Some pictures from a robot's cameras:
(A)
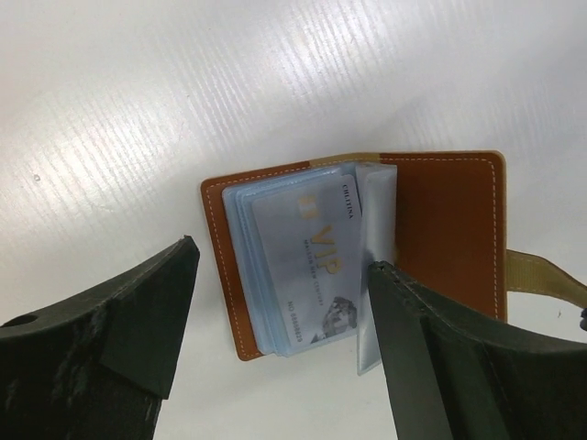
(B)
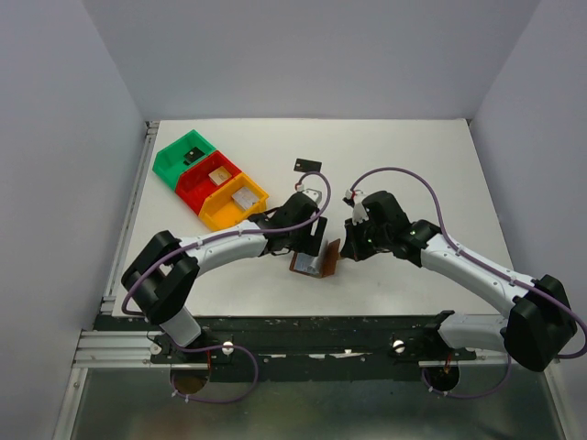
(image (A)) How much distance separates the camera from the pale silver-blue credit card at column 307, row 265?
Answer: 0.191 m
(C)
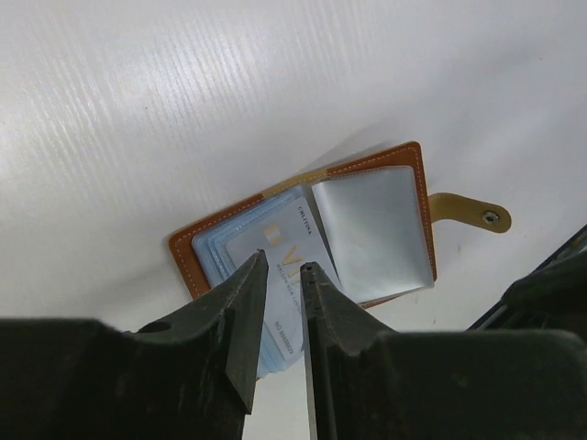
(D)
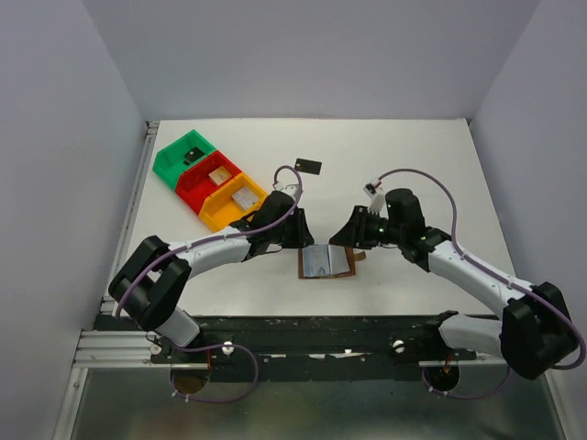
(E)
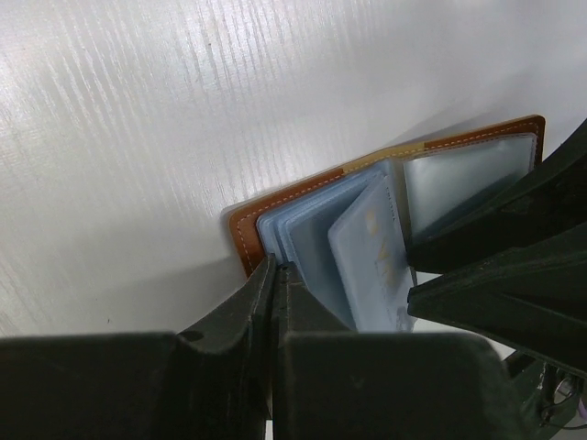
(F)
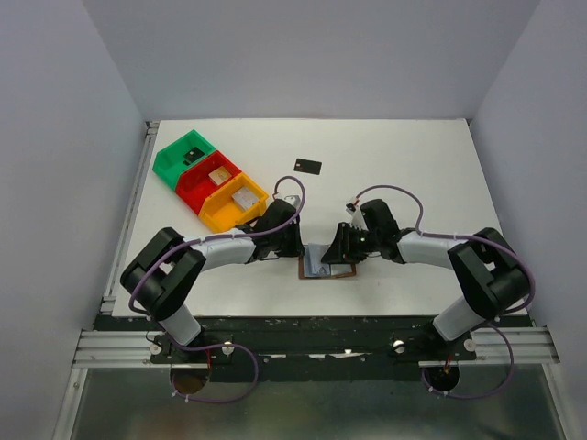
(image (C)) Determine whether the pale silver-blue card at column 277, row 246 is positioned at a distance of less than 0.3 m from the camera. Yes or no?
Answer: Yes
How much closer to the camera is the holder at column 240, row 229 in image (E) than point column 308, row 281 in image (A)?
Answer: 0.051 m
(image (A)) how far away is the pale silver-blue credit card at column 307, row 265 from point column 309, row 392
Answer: 0.088 m
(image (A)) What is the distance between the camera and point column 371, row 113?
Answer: 0.188 m
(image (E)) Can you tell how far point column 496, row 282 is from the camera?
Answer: 0.137 m
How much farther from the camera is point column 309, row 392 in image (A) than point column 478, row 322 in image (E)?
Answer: 0.072 m
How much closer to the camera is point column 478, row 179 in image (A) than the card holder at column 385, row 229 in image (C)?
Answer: 0.083 m
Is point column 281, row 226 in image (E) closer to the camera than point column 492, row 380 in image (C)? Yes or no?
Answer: No
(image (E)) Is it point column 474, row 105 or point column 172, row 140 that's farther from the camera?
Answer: Point column 474, row 105
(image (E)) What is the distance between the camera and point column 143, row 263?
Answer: 0.134 m
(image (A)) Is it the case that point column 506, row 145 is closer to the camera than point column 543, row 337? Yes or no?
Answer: No
